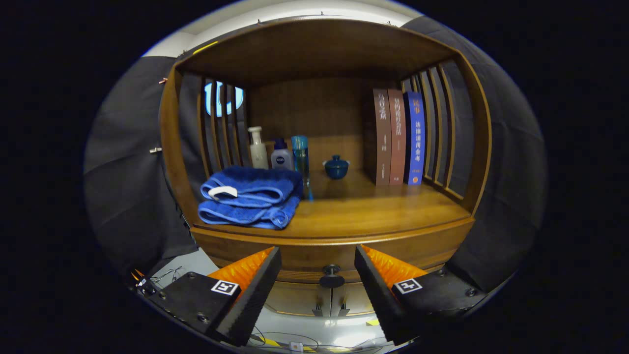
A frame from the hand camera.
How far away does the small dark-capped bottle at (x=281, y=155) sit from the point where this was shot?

The depth is 42.4 cm.

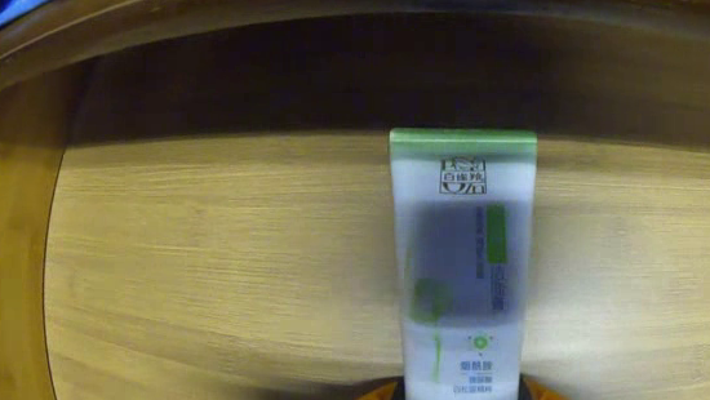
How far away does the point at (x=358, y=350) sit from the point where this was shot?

The depth is 14.0 cm.

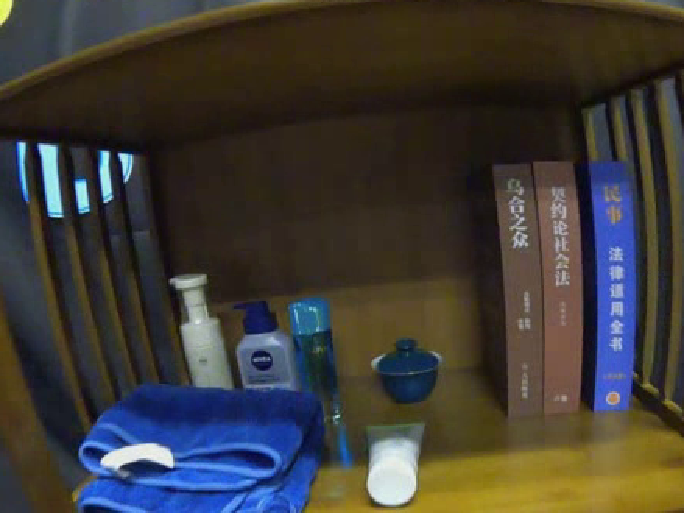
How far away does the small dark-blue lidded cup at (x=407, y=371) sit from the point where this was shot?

The depth is 49.9 cm.

